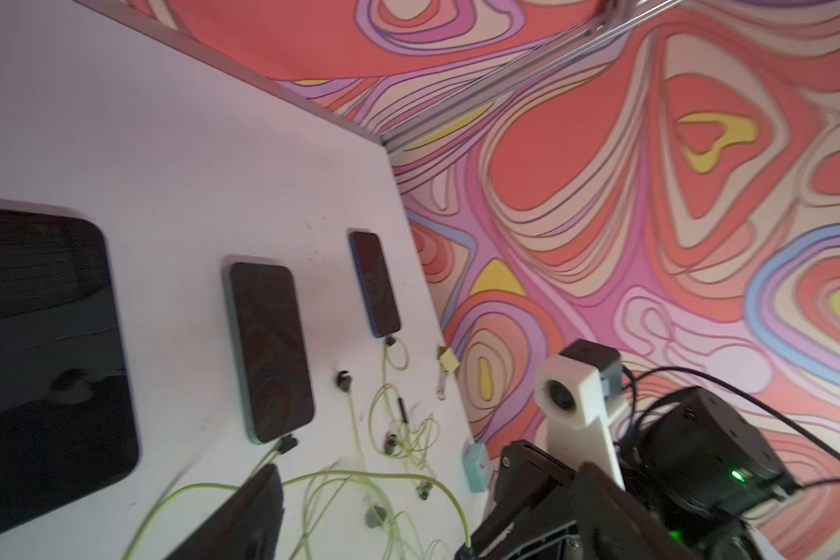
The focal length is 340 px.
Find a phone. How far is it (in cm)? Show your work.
Position in the image: (366, 244)
Edge pixels: (362, 231), (388, 334)
Size in pixels = √((388 − 362)² + (334 − 231)²) = 106 px
Actual size ≈ 14.5 cm
Distance from the camera = focal length × actual size ÷ size in pixels = 340 × 14.5 ÷ 106 = 46.5 cm
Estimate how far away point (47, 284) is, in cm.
18.1
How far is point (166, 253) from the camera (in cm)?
24.7
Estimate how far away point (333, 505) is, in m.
0.33
